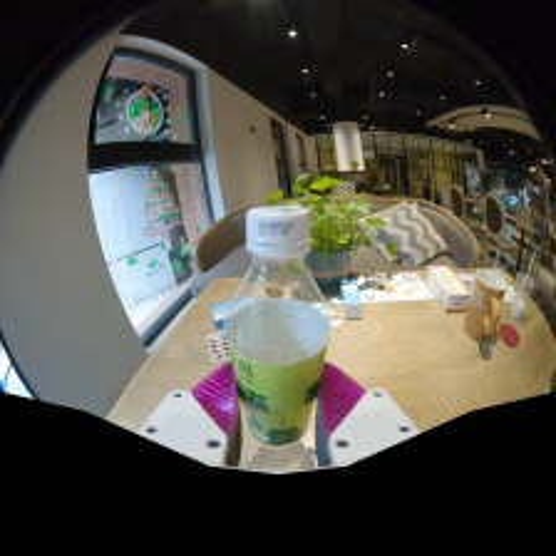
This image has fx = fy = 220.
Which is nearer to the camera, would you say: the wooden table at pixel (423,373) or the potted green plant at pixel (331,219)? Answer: the wooden table
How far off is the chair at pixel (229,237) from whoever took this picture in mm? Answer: around 1559 mm
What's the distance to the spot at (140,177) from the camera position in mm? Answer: around 973 mm
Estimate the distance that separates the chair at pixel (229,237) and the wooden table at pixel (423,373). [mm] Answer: around 1492 mm
